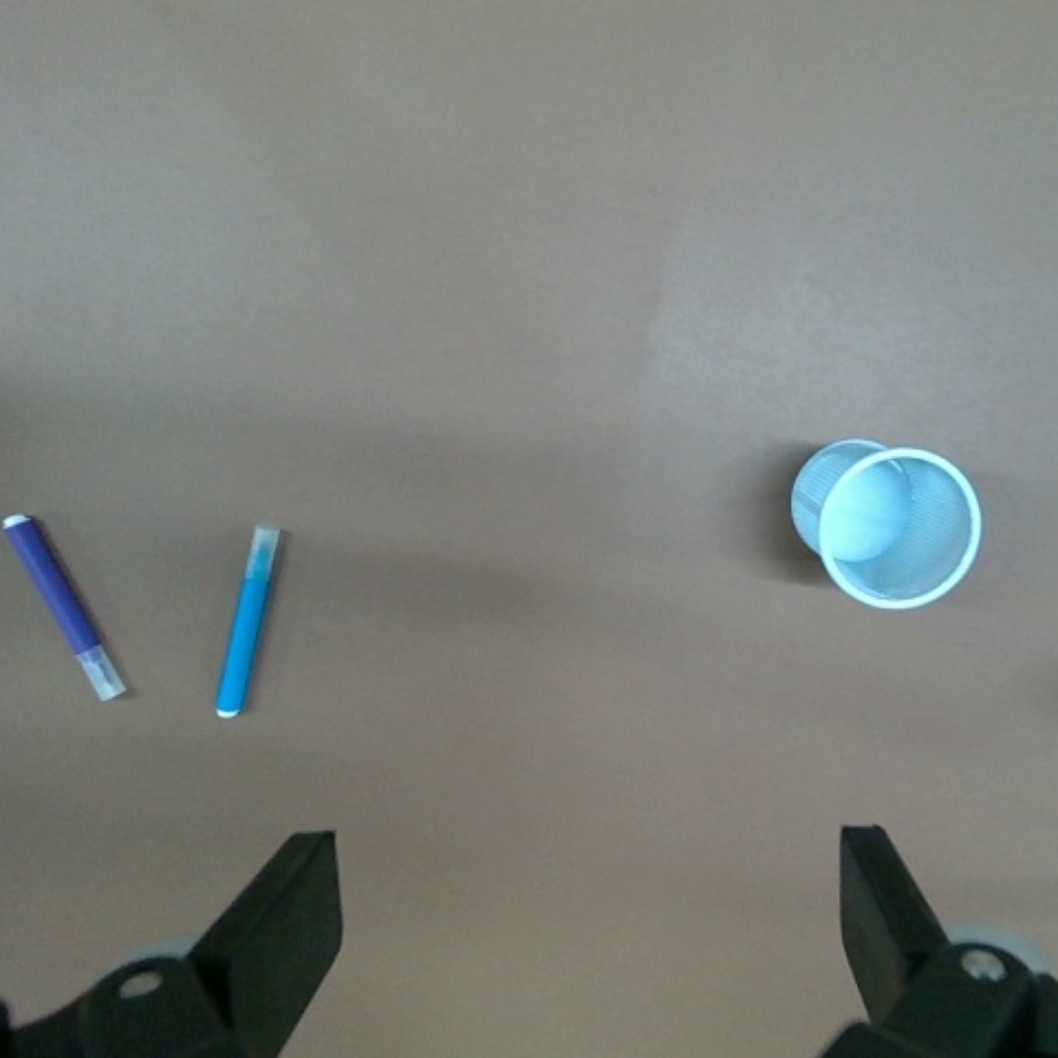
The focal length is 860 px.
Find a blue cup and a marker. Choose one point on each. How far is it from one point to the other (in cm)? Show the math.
Blue cup: at (889, 516), depth ~ 55.4 cm
Marker: at (20, 530), depth ~ 54.4 cm
Difference across the image ~ 56.0 cm
Depth difference = 55.4 - 54.4 = 1.0 cm
Total distance = sqrt(difference across the image**2 + depth difference**2) = sqrt(56.0**2 + 1.0**2) = 56.0 cm
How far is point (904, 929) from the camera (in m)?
0.115
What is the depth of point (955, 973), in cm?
10.3
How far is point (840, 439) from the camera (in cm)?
55.4
